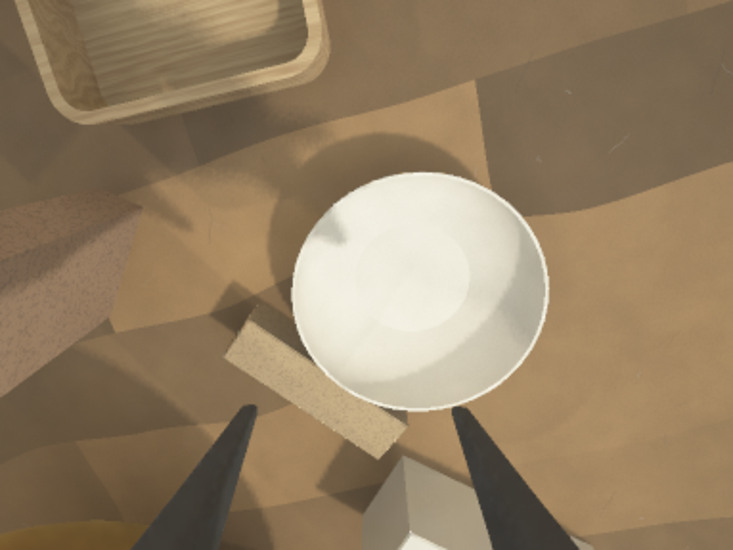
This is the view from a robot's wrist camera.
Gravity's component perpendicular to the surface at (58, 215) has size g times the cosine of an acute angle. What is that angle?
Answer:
Approx. 90°
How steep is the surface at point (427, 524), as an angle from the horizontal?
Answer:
Approx. 90°
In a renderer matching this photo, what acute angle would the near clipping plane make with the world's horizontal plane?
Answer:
Approx. 18°
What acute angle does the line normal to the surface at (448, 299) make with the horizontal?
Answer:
Approx. 90°
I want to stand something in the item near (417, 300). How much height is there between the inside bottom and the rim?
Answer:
Approx. 2.6cm
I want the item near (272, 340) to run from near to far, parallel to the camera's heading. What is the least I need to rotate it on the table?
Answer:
Approx. 56°
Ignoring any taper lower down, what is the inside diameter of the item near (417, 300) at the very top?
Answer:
Approx. 9.4cm
